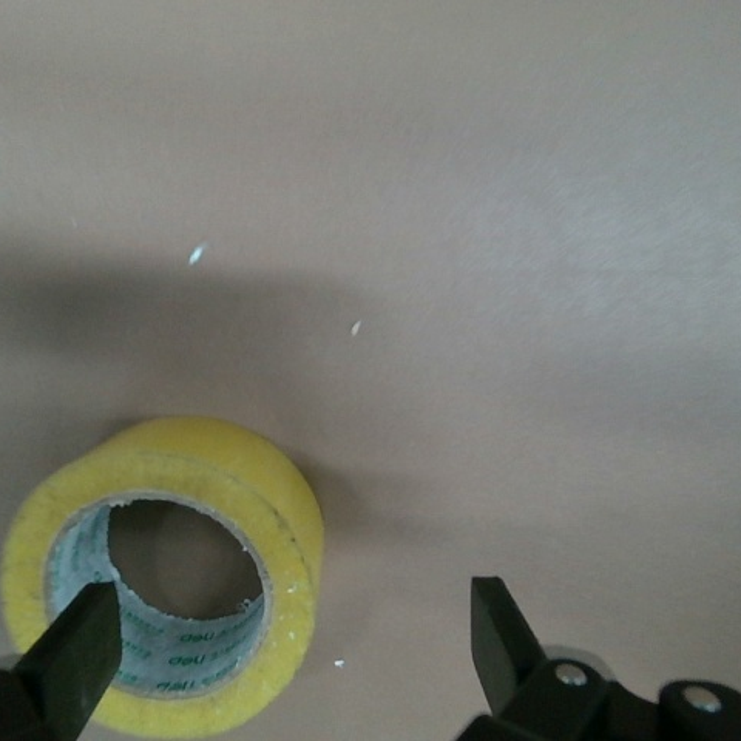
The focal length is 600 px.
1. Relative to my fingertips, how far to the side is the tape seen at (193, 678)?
Something like 4.1 centimetres to the left.
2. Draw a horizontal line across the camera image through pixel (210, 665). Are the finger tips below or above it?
In the camera image, the finger tips are above pixel (210, 665).
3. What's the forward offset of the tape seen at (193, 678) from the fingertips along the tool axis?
Roughly 4.7 centimetres.
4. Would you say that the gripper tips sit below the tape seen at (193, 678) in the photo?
No.
